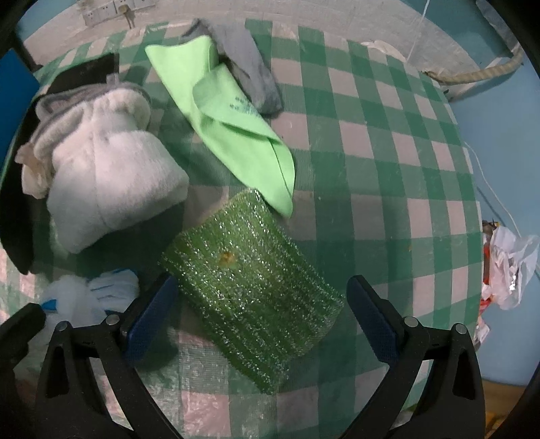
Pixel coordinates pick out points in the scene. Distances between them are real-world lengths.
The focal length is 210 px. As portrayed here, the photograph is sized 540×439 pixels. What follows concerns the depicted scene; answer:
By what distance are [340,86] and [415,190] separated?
4.89 inches

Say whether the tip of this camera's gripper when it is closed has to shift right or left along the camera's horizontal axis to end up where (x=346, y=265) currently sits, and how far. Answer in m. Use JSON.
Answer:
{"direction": "right", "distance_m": 0.059}

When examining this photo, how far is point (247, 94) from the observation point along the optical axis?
0.144 metres

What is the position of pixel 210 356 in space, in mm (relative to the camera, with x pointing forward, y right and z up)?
(106, -31, -85)

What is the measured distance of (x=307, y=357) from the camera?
11.2 centimetres

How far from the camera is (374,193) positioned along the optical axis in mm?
150

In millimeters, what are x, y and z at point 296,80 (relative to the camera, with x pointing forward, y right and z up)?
(162, 33, 129)

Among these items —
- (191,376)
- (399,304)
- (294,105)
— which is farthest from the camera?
(294,105)

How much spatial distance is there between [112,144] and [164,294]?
81 millimetres

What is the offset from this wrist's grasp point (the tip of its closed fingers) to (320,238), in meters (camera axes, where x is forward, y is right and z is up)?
(0.009, 0.039, 0.023)

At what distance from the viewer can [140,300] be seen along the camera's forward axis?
7.8cm

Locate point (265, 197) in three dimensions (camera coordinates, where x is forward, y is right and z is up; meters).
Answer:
(0.135, 0.002, 0.014)

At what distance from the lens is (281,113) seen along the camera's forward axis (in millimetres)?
155

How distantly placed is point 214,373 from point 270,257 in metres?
0.084

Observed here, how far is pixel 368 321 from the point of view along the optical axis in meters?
0.077

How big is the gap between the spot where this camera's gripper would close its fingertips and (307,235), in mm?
40

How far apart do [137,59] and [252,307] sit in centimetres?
25.5

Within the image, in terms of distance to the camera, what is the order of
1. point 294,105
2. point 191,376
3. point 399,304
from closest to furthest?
1. point 191,376
2. point 399,304
3. point 294,105

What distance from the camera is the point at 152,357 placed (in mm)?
100

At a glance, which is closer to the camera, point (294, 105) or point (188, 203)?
point (188, 203)

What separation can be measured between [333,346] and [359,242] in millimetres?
77

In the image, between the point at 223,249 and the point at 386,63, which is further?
the point at 386,63

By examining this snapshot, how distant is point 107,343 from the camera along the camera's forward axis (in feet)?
0.159

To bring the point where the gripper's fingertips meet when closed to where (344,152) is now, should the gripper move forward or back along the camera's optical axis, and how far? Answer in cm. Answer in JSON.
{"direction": "forward", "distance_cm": 2.5}

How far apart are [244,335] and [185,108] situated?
162mm

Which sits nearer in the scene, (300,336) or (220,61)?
(300,336)

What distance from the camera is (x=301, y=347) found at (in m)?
0.109
